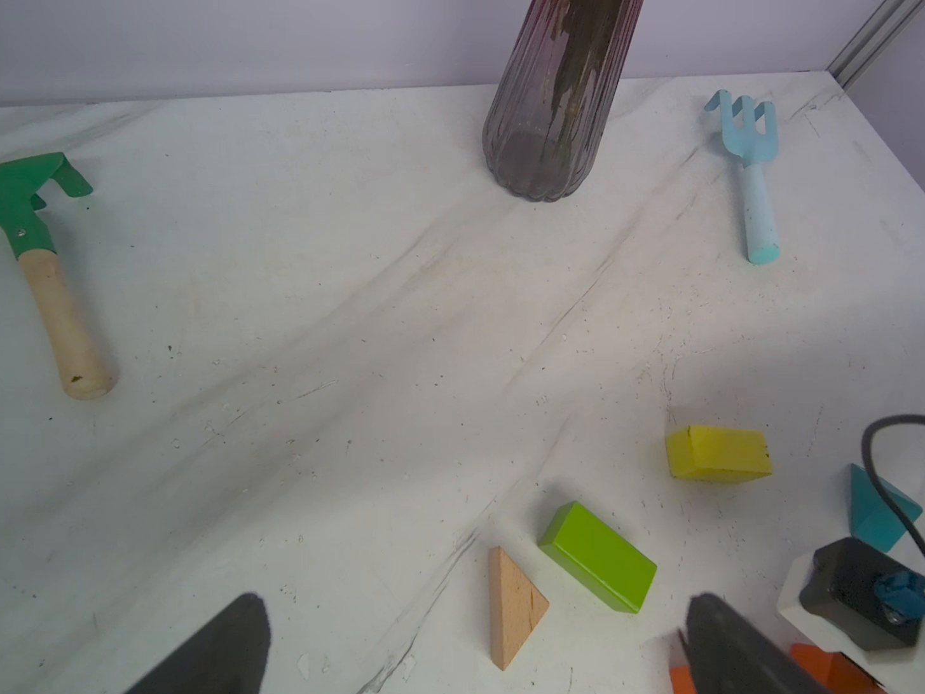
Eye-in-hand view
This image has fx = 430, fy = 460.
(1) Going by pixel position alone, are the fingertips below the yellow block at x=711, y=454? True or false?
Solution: true
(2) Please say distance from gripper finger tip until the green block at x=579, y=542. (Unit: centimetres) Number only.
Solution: 17.3
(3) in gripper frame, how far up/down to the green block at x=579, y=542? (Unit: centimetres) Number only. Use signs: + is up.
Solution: -10.8
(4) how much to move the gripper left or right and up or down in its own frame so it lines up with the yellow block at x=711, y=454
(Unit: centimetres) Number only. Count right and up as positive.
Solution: 15.7, -8.9
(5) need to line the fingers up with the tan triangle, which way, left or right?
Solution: right
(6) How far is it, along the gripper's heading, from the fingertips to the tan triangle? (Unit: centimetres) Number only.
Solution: 9.4
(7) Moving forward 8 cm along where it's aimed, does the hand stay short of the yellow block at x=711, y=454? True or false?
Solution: true
